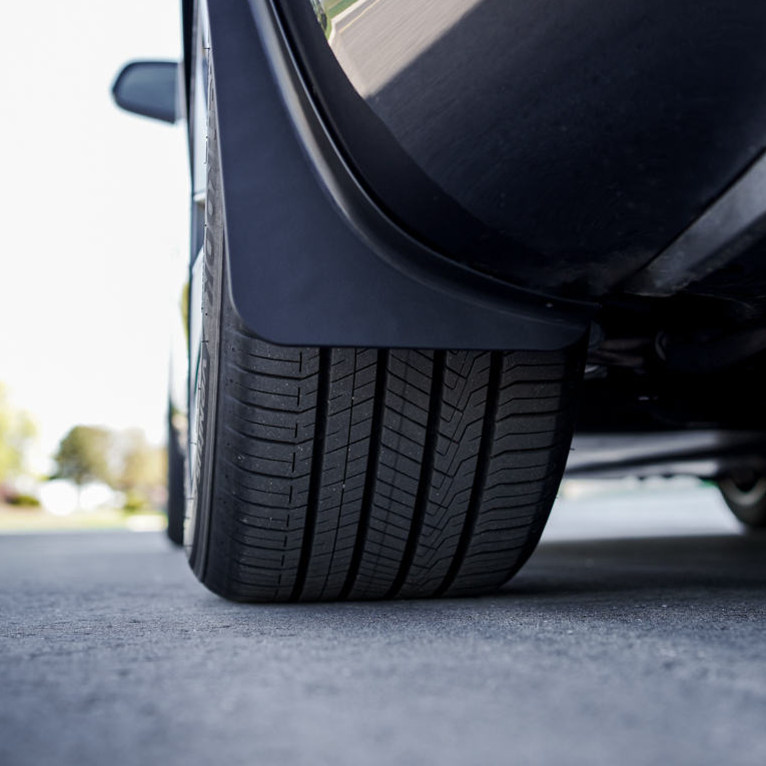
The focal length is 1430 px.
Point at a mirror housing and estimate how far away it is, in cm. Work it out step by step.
Location: (149, 89)
Endpoints: (116, 78), (178, 99)
Apparent size = sqrt((178 - 116)^2 + (99 - 78)^2) = 65 px
True size ≈ 20.1 cm
Distance from the camera = focal length * true size / apparent size = 1430 * 20.1 / 65 = 442.2 cm
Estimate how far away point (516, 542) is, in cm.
296.8
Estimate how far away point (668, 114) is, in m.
2.289
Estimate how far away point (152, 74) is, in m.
4.371
